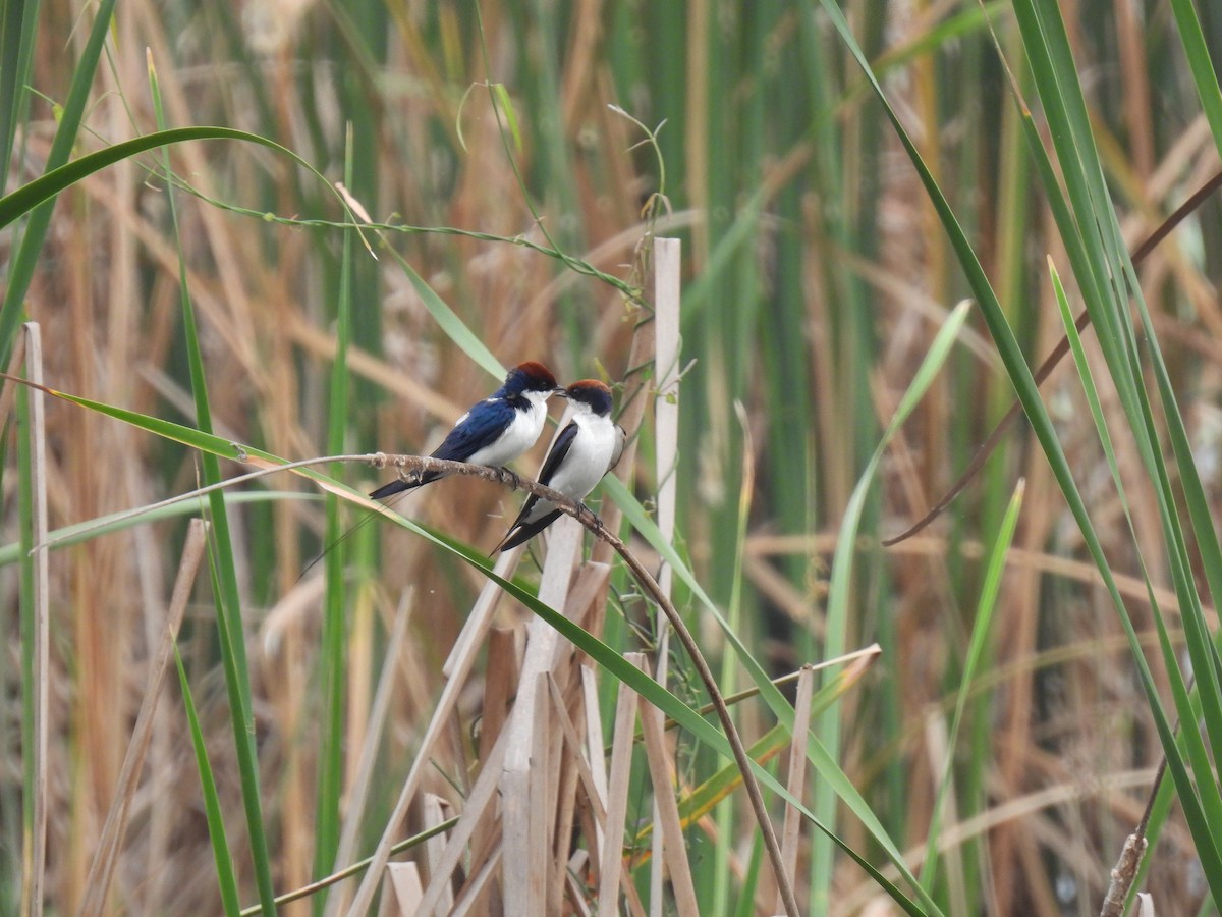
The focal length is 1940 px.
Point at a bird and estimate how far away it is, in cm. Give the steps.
Position in the image: (491, 427)
Endpoints: (372, 497), (555, 380)
Apparent size = sqrt((555 - 372)^2 + (497 - 380)^2) = 217 px
Real size: about 12.3 cm
Distance from the camera = focal length * real size / apparent size = 1940 * 12.3 / 217 = 110.0 cm
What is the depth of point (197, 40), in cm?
132.7
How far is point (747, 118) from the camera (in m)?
1.168
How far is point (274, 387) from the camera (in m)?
1.152
